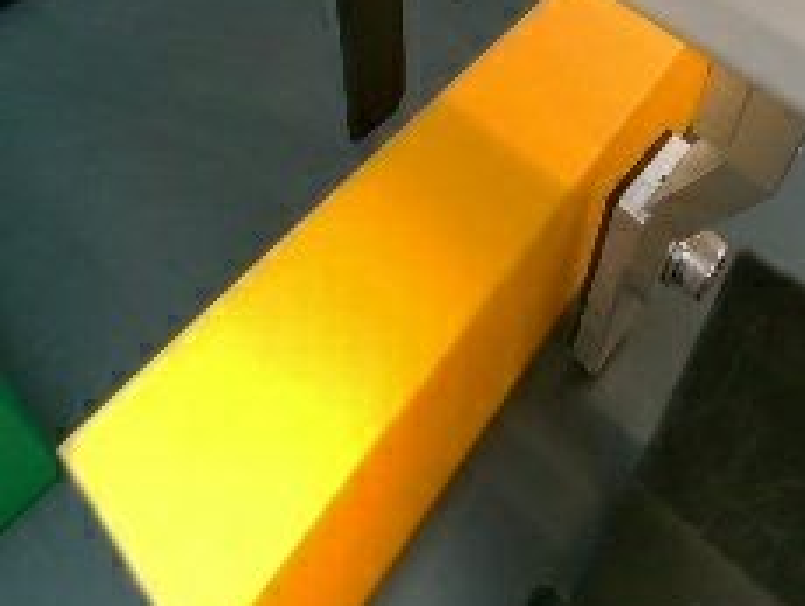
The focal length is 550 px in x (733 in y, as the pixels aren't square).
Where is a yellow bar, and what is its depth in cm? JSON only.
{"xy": [267, 471], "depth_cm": 8.0}
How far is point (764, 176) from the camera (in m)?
0.089
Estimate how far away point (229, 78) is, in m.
0.195
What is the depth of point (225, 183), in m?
0.167
